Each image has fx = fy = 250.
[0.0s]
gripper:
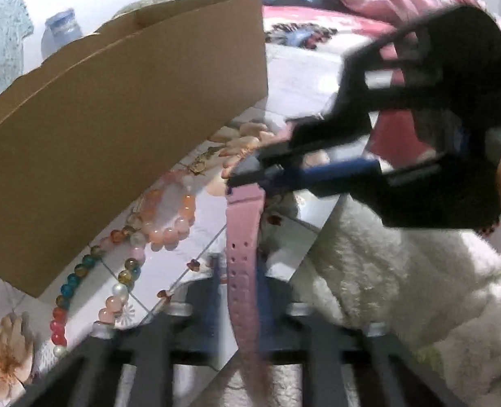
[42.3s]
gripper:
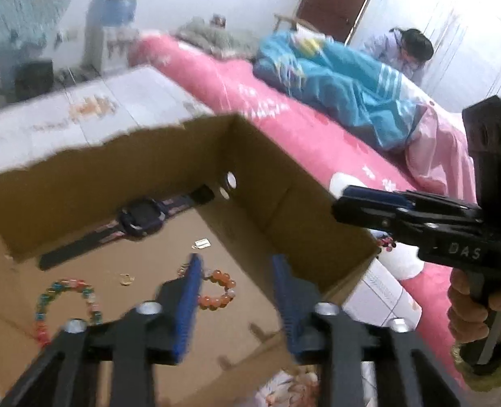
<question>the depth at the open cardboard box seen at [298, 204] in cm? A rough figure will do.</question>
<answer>26 cm</answer>
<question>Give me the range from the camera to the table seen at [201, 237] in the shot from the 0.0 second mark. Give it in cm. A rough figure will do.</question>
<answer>15 cm</answer>
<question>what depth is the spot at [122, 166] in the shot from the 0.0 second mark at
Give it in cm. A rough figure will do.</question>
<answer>15 cm</answer>
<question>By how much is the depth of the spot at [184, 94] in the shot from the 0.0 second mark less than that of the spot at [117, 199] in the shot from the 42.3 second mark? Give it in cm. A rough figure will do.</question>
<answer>8 cm</answer>
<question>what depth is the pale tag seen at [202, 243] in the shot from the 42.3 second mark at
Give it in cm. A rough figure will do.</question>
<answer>28 cm</answer>
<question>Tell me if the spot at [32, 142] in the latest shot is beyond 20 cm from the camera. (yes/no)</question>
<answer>yes</answer>
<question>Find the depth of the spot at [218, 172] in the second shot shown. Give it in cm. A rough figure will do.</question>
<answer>34 cm</answer>
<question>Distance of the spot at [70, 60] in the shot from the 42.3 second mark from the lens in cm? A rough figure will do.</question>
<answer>127 cm</answer>
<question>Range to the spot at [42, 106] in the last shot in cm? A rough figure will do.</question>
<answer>35 cm</answer>
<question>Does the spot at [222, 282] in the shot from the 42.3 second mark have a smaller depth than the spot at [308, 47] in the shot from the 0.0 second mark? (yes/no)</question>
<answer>yes</answer>
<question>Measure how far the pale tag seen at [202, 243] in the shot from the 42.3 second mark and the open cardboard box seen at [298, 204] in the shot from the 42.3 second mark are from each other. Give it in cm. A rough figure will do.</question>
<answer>11 cm</answer>
